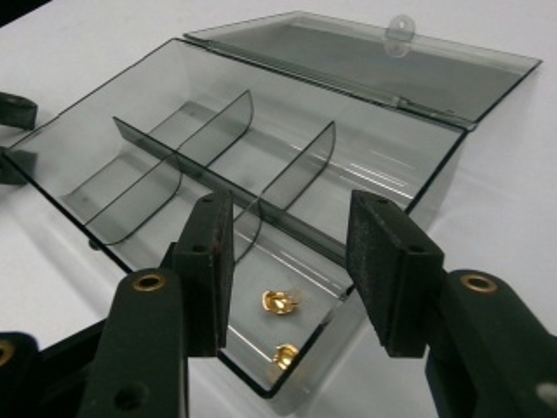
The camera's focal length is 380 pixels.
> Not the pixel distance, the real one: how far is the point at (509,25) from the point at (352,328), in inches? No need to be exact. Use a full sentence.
The point at (509,25) and the point at (352,328) sit about 10 in from each other.
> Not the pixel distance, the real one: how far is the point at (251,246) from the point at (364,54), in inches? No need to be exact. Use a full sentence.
The point at (251,246) and the point at (364,54) sit about 7 in from each other.
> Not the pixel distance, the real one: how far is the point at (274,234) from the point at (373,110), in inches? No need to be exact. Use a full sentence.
The point at (274,234) and the point at (373,110) sit about 3 in from each other.
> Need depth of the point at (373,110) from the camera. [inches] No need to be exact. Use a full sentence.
The depth of the point at (373,110) is 7 in.
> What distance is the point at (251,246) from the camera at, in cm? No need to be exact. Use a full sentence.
In camera coordinates, the point at (251,246) has a depth of 18 cm.
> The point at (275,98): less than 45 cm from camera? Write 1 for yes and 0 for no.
1
